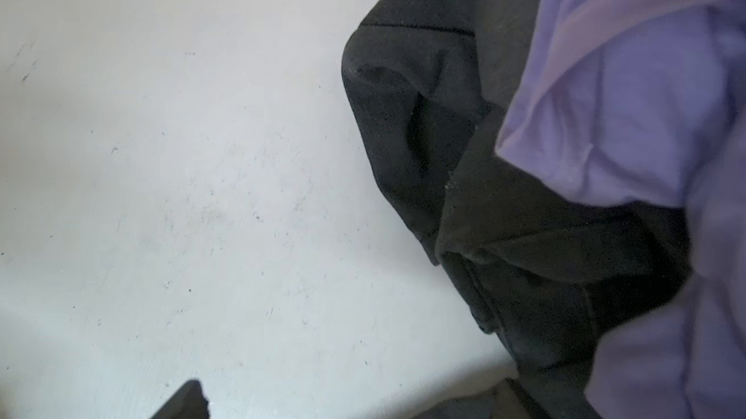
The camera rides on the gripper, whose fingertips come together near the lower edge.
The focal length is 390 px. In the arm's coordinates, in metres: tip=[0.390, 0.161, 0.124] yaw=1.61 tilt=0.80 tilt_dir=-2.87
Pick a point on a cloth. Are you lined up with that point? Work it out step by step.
Cloth: at (700, 93)
Going straight down, the gripper lands at: (392, 356)
Gap right in the picture ≈ 0.103 m
Gap up in the picture ≈ 0.075 m
Picture right, in the arm's axes = (cos(yaw), sin(yaw)) = (cos(1.61), sin(1.61)) = (-0.039, 0.999)
Picture up, in the arm's axes = (-sin(yaw), cos(yaw)) = (-0.999, -0.039)
Move = gap right × picture right + gap up × picture up = 0.103 × (-0.039, 0.999) + 0.075 × (-0.999, -0.039) = (-0.079, 0.100) m
Goal = tip + move = (0.390, 0.161) + (-0.079, 0.100) = (0.311, 0.261) m
Length of the move = √((-0.079)² + 0.100²) = 0.127 m
Lined up (within 0.02 m)? 0.127 ≥ 0.02, so no
